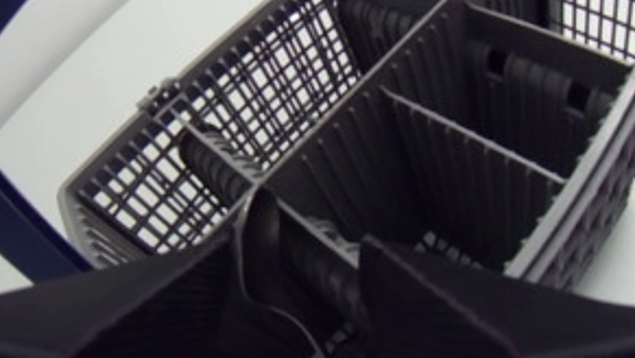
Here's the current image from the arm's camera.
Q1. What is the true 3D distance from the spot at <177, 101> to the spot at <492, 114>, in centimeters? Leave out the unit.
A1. 12.9

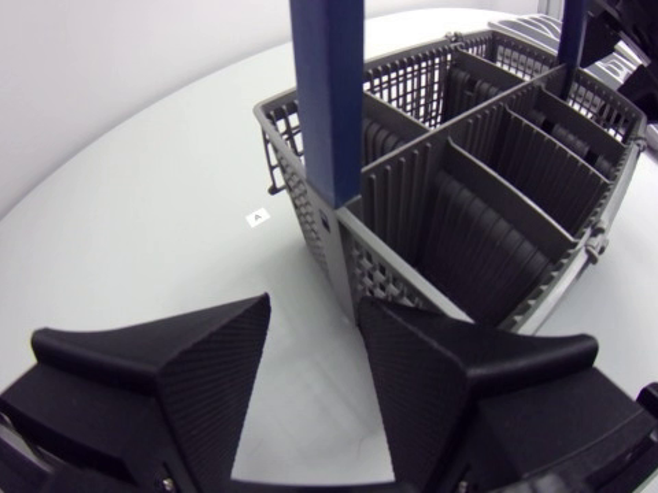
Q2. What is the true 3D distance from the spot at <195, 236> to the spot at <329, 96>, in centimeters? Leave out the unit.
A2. 22.3

